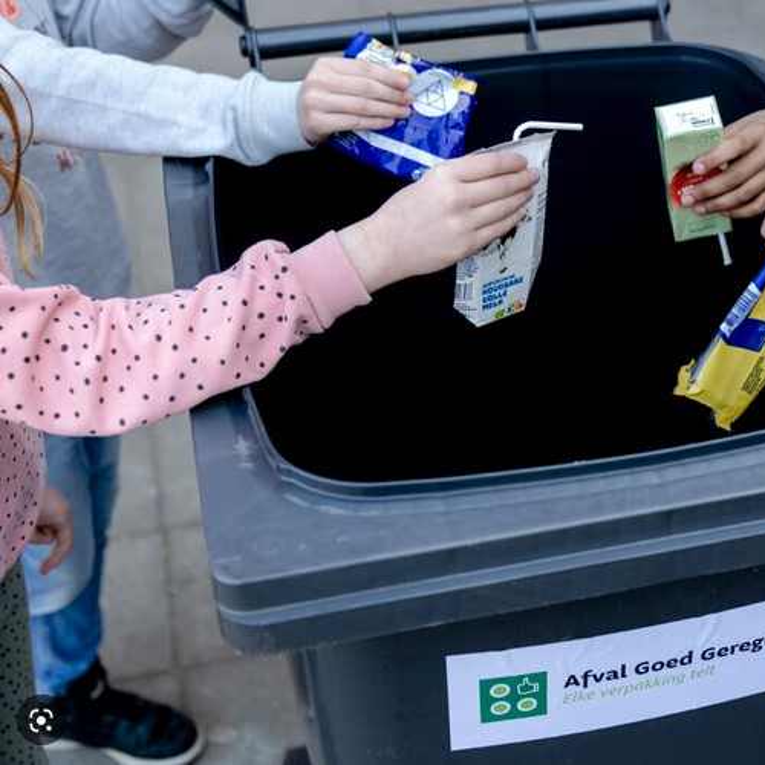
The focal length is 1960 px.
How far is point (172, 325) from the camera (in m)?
1.38
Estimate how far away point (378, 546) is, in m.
1.31
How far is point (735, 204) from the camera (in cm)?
163.7
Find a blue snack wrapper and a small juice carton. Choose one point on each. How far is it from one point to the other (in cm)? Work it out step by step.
Blue snack wrapper: pixel (424, 120), depth ~ 159.5 cm
Small juice carton: pixel (678, 159), depth ~ 162.7 cm
Offset in the image plane ~ 21.0 cm
Depth offset = 162.7 - 159.5 = 3.2 cm
Total distance = sqrt(offset in the image plane**2 + depth offset**2) = sqrt(21.0**2 + 3.2**2) = 21.2 cm
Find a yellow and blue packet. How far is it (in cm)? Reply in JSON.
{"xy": [764, 328], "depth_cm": 154.7}
